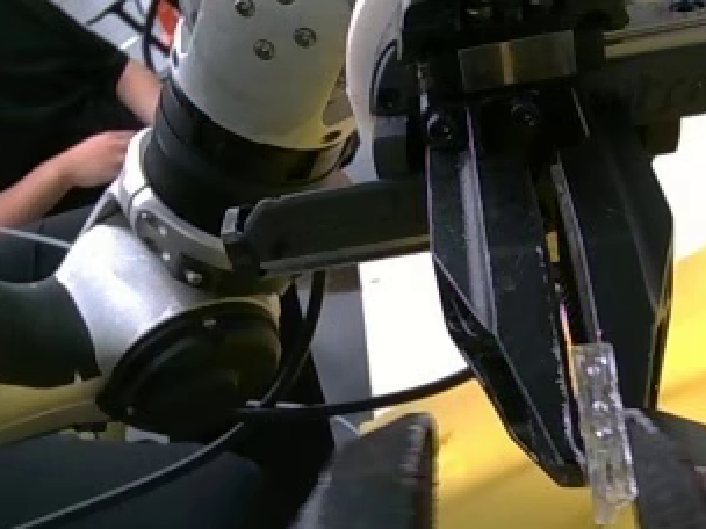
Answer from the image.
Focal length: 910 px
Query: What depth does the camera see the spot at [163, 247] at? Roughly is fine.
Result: 32 centimetres
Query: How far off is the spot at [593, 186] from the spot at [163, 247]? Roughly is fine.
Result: 20 centimetres
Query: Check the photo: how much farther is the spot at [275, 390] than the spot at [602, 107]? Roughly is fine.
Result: 21 centimetres
